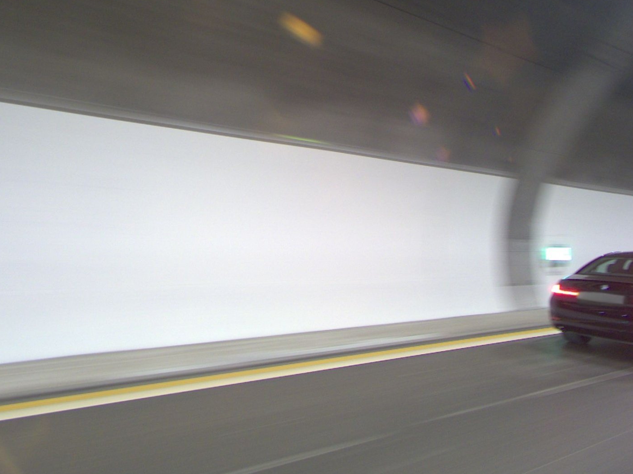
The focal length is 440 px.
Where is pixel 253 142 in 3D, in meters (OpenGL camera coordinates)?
(-0.98, 1.41, -6.82)

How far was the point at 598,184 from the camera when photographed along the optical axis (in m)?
13.0

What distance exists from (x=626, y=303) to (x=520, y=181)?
6.33 meters

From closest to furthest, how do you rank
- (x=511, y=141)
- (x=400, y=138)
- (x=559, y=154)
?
1. (x=400, y=138)
2. (x=511, y=141)
3. (x=559, y=154)

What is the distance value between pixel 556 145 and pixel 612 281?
694cm

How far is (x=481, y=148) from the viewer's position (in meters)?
9.83

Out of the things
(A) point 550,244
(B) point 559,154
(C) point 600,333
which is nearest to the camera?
(C) point 600,333

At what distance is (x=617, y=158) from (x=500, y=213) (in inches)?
176

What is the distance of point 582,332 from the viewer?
5.32 m

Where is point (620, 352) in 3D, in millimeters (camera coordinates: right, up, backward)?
(3255, -1209, -5100)

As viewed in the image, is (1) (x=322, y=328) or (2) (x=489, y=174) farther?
(2) (x=489, y=174)

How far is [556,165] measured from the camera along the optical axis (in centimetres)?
1159

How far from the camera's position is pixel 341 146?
782 centimetres

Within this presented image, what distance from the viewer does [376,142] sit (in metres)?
8.19

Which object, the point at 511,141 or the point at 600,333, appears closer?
the point at 600,333

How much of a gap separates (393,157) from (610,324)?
14.8ft

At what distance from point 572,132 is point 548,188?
1.36m

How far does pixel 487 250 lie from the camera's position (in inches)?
423

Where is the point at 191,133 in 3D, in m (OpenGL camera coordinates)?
(-1.81, 1.44, -6.32)

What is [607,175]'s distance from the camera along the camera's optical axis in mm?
13024

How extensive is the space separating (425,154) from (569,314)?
4348 mm

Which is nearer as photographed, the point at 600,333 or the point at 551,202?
the point at 600,333

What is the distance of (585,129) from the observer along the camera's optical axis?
11.3 metres
